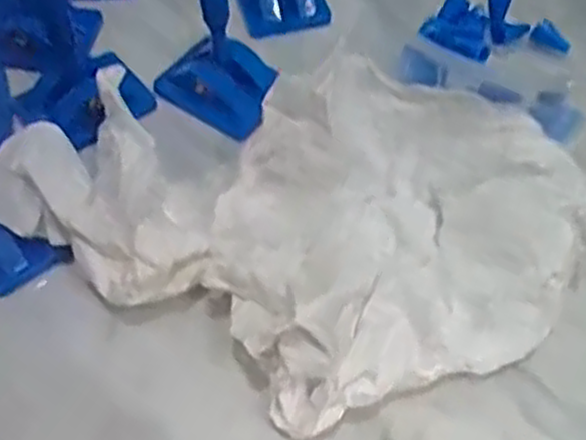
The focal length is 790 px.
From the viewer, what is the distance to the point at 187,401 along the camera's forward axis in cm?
23.4

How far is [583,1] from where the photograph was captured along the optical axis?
33.5 centimetres

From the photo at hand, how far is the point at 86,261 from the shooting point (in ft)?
0.783

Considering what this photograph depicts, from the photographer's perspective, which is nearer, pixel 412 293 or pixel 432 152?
pixel 412 293

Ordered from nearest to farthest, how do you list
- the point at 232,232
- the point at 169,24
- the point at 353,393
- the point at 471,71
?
1. the point at 353,393
2. the point at 232,232
3. the point at 471,71
4. the point at 169,24

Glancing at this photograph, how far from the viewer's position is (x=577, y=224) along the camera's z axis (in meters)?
0.232

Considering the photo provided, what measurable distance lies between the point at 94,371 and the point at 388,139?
11.7 cm

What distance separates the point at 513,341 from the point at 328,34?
0.486ft

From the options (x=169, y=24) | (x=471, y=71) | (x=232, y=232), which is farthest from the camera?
(x=169, y=24)

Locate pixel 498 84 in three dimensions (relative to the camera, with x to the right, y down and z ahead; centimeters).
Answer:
(7.7, -5.1, 29.4)

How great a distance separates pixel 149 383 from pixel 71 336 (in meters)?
0.029

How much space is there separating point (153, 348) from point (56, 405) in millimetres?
32

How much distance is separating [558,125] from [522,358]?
9.9 centimetres

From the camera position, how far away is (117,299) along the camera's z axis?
234 mm

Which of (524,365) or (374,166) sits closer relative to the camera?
(524,365)

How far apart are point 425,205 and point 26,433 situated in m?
0.139

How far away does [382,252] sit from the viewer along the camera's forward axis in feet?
0.781

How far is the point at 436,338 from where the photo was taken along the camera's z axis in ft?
0.755

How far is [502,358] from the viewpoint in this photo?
0.231 metres

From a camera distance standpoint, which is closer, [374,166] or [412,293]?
[412,293]

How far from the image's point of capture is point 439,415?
0.755 feet

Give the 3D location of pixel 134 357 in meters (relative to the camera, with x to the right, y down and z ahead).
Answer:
(-0.048, 0.041, 0.243)

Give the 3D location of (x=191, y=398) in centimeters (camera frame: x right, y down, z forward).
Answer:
(-2.9, 5.2, 23.5)
